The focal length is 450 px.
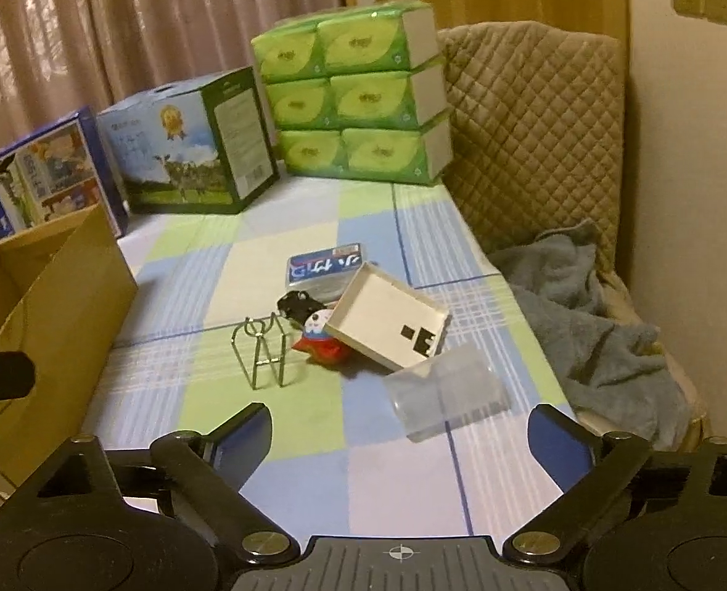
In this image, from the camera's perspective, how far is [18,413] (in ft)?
0.958

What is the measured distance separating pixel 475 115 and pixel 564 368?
17.56 inches

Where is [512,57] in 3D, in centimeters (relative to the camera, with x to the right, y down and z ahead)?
(25.0, -41.3, 69.2)

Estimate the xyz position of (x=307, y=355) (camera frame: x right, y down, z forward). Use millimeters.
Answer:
(-51, 53, 411)

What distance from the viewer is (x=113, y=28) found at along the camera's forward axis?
47.92 inches

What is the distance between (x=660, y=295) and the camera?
33.18 inches

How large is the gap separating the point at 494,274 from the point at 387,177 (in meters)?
0.268

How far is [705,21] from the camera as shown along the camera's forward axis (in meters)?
0.490

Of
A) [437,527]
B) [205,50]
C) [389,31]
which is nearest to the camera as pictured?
[437,527]

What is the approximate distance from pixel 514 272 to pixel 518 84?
340 millimetres

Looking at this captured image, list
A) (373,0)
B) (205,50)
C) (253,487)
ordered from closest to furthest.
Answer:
(253,487) → (373,0) → (205,50)

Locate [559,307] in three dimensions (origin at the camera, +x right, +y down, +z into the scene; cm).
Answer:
(30.2, 1.8, 66.7)

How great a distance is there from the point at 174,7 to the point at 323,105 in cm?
117.9

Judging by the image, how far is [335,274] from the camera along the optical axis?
45.1 centimetres

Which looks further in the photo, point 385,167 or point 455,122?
point 455,122

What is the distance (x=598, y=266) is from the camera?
873 mm

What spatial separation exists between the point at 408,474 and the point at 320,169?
535 mm

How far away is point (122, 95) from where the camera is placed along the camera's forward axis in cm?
134.8

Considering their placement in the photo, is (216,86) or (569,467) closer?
(569,467)

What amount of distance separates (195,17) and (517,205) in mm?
1288

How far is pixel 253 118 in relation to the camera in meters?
0.664

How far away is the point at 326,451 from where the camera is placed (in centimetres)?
32.2

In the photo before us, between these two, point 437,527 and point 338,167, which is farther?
point 338,167
